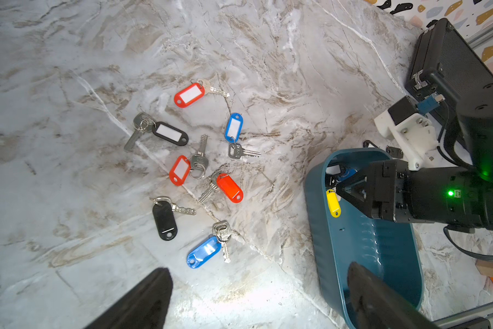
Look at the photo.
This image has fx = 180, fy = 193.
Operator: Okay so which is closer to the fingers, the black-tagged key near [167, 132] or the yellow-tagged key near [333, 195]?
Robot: the black-tagged key
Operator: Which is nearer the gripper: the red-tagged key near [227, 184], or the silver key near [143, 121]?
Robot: the red-tagged key
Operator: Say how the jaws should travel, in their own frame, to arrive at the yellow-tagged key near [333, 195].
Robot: right 5.1 inches, down 3.9 inches, forward 8.4 inches
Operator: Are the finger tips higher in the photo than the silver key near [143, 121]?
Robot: no
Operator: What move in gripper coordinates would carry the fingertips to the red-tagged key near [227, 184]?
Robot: left 1.9 inches, down 2.0 inches, forward 6.7 inches
